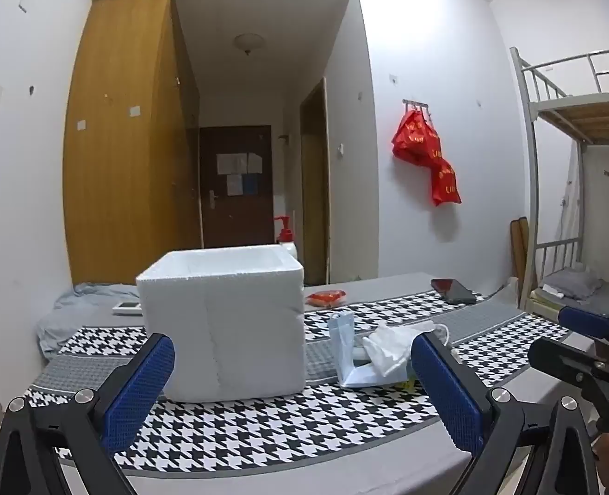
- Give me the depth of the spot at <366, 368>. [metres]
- 0.343 metres.
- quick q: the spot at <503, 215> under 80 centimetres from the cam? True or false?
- False.
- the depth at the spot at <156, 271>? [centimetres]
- 29.2 centimetres.
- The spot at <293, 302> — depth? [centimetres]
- 29.8 centimetres.
